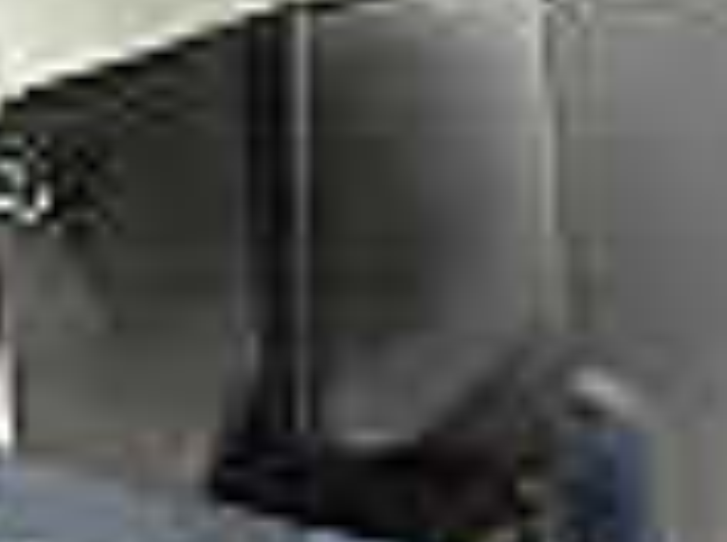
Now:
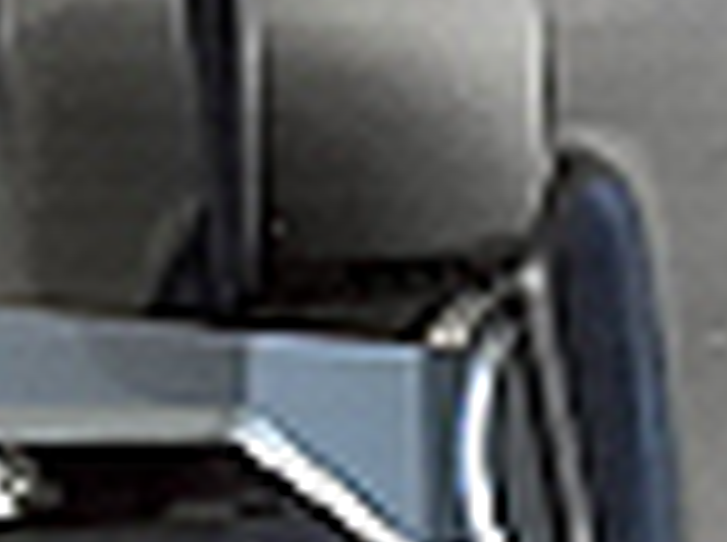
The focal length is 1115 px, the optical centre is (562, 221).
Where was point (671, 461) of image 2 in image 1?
out of view
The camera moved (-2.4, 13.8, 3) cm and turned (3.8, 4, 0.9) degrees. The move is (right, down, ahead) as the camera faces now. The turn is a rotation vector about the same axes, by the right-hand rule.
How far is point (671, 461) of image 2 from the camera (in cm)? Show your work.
Same point in image 1: out of view, so can't triangulate
Depth by eye ≈ 42.9 cm
